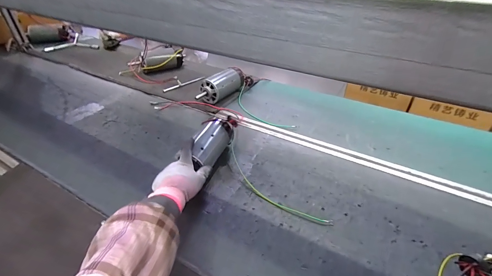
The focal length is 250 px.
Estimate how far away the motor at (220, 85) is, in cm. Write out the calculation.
Endpoints: (196, 99), (243, 72)
Actual span ~ 18.5 cm
Span in the image = sqrt((243 - 196)**2 + (99 - 72)**2) = 54 px
Distance = focal length * actual span / span in the image = 250 * 18.5 / 54 = 85.6 cm
